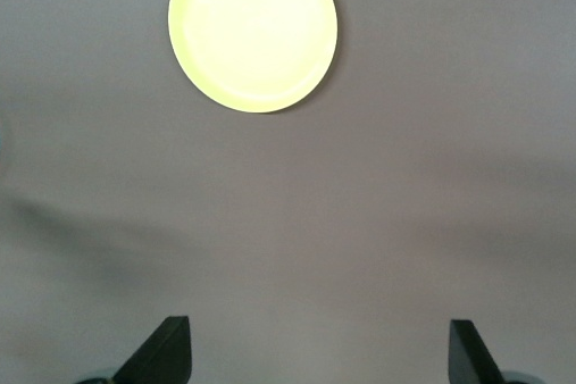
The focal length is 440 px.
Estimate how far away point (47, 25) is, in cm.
50.2
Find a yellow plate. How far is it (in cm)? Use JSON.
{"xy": [253, 23], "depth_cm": 49.0}
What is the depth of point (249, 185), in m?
0.545
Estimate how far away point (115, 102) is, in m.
0.523
